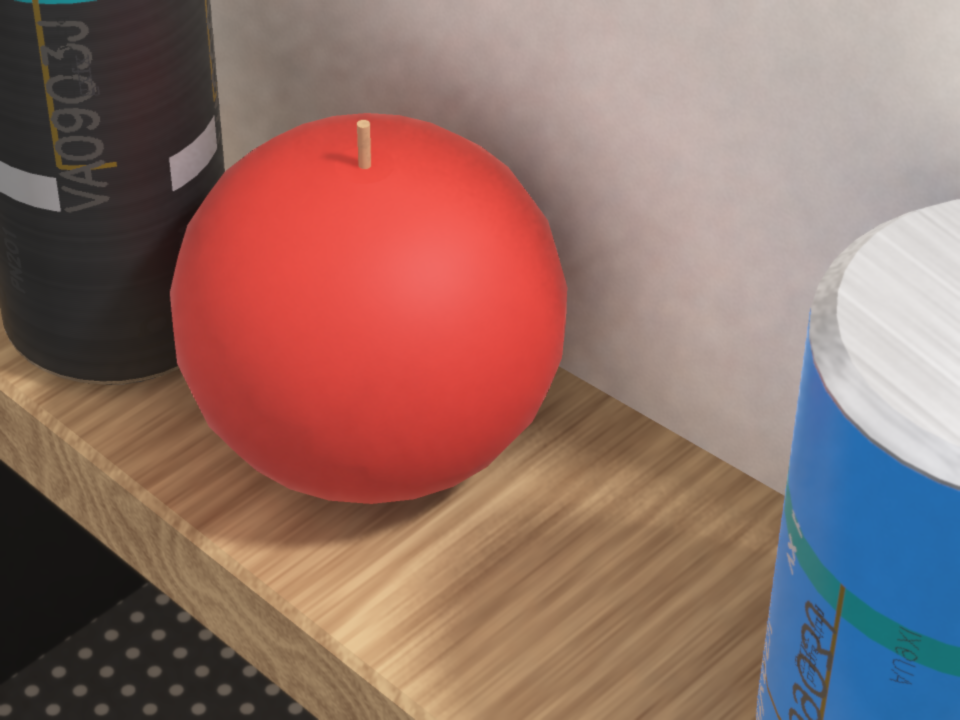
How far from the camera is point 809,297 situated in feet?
1.54

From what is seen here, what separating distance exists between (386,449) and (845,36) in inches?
4.70

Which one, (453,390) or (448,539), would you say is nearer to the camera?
(453,390)

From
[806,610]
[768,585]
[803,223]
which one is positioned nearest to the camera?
[806,610]

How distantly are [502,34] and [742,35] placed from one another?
0.209 feet

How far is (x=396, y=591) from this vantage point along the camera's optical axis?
0.49 m

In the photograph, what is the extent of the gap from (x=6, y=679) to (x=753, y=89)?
2.880 feet

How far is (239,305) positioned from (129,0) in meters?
0.06

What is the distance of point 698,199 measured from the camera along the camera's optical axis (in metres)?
0.47

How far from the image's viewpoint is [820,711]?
41.7cm

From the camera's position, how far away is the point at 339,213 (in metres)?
0.46

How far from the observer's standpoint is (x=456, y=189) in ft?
1.53

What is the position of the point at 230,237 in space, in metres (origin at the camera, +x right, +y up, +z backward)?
(-0.049, 0.024, -0.466)

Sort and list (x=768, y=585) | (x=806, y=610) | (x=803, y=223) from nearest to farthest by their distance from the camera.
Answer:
(x=806, y=610), (x=803, y=223), (x=768, y=585)

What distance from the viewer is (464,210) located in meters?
0.47

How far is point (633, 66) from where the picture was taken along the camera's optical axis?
1.532 feet

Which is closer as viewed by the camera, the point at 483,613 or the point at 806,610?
the point at 806,610

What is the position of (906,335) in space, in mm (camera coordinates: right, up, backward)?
(68, 4, -381)

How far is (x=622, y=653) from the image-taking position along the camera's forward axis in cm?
47.5

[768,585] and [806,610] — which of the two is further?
[768,585]

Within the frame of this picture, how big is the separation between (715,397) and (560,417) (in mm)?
38

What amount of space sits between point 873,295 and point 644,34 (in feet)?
0.31

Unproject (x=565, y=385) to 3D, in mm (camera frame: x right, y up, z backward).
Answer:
(19, -6, -531)
